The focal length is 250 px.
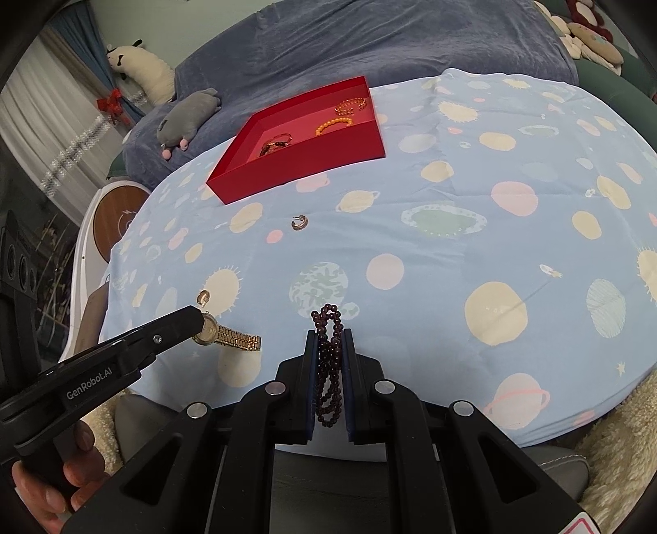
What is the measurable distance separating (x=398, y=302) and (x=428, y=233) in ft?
0.214

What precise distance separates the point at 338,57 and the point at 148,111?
147.8 cm

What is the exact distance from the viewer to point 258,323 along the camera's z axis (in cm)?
21.1

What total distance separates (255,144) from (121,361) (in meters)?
0.468

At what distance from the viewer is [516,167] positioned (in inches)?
7.63

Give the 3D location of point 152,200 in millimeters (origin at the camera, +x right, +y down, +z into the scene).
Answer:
(-507, -218, 579)

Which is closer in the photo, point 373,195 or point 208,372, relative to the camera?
point 208,372

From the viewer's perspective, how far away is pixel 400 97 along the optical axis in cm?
36.2

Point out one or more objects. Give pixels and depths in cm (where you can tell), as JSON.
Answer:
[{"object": "dark purple bead bracelet", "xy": [327, 357]}, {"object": "round wooden stool", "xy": [119, 214], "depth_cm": 89.9}]

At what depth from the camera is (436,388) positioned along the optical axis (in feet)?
0.445

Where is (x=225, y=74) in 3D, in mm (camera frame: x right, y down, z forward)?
(-623, -1204, 1070)

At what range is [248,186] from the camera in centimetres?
31.8

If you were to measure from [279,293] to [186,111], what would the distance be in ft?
4.313

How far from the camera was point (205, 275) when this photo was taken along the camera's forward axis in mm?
277

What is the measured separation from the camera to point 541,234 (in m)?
0.153

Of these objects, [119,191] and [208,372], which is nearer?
[208,372]

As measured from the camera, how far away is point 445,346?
0.147 metres
